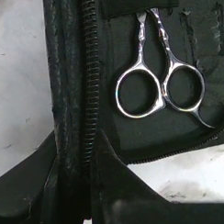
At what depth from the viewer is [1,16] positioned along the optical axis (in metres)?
0.169

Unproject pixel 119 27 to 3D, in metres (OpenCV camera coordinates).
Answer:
(0.003, -0.043, 0.182)

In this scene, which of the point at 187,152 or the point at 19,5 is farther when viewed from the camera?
the point at 187,152

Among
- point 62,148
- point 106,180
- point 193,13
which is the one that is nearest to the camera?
point 106,180

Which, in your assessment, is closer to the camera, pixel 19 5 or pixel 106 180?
pixel 106 180

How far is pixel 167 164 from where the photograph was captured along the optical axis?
208 millimetres

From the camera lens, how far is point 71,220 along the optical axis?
0.364 feet

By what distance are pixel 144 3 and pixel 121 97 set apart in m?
0.049

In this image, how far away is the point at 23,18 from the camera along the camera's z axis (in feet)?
0.564

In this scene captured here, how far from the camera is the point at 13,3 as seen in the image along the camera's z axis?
169mm

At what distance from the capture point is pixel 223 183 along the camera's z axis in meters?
0.222

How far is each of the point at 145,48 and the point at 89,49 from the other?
84 mm

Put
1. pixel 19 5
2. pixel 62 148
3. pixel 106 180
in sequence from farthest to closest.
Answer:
pixel 19 5 → pixel 62 148 → pixel 106 180

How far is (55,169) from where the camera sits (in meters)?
0.097

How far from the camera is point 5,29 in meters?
0.170

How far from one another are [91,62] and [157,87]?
8.6 cm

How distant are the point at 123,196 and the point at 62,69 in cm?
4.2

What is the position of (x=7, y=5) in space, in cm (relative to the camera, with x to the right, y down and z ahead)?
(-5.0, -5.2, 16.9)

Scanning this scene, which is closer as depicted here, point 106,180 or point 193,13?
point 106,180

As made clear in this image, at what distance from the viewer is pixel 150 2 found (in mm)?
182

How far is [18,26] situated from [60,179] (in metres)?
0.101

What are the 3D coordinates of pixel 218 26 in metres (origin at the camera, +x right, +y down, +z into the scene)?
(0.059, -0.047, 0.199)

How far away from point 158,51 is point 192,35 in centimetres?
2.2
